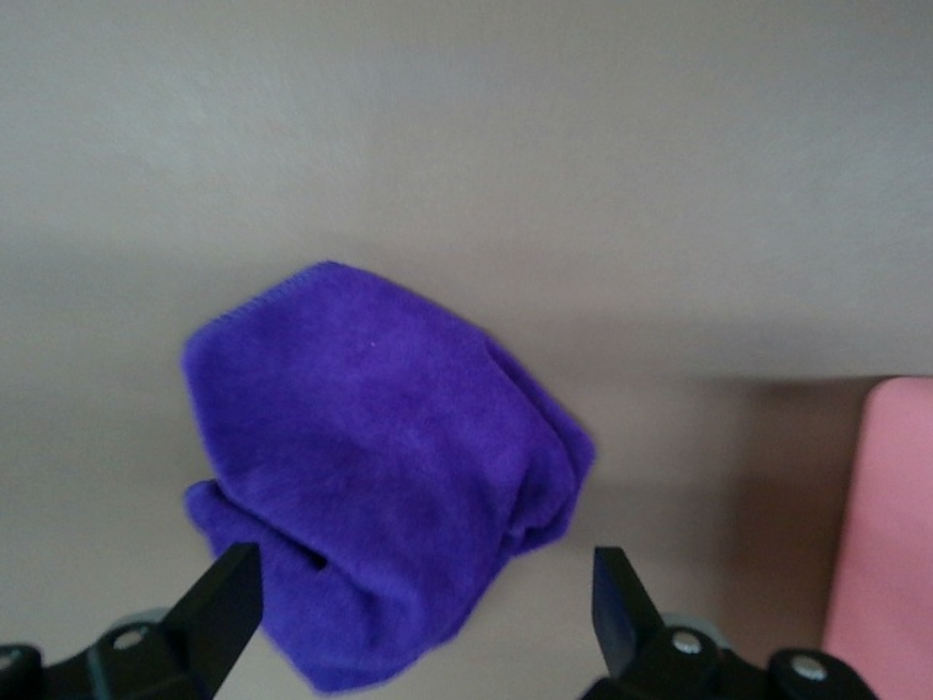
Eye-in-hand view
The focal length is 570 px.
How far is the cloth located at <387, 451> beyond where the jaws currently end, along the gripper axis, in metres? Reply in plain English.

Along the gripper's pointing direction, the cloth located at <387, 451> lies ahead of the fingertips by 0.076 m.

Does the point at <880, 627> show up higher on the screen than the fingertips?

No.

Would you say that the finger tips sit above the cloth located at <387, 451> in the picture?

No.

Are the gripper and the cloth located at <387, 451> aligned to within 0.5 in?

No

